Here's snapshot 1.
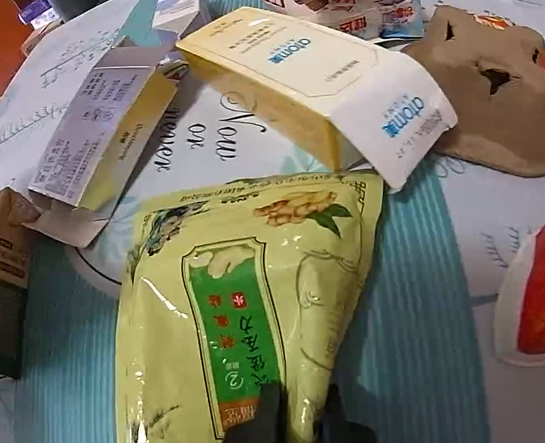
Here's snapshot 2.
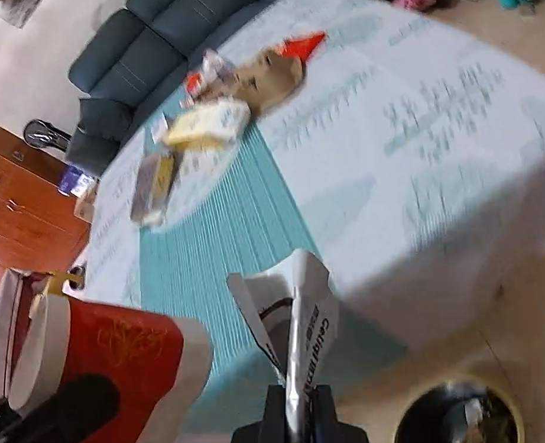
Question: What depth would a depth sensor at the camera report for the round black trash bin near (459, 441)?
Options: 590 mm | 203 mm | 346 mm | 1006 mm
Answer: 590 mm

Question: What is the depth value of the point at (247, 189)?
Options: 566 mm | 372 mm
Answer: 372 mm

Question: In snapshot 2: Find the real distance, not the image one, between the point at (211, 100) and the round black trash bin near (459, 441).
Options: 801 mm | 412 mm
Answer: 801 mm

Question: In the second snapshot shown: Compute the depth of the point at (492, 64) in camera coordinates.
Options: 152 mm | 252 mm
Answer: 252 mm

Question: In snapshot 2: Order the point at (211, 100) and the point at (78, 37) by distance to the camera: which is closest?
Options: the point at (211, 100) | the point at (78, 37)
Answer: the point at (211, 100)

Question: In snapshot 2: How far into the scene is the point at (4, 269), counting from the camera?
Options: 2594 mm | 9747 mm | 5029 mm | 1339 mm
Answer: 2594 mm

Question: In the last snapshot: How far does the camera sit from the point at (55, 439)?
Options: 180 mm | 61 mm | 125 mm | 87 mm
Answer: 87 mm

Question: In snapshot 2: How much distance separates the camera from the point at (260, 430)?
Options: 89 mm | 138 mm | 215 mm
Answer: 89 mm

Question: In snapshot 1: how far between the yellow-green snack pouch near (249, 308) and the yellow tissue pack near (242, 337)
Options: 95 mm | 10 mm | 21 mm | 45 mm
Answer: 10 mm

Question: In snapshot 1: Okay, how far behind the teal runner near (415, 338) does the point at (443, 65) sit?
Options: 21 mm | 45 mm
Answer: 21 mm

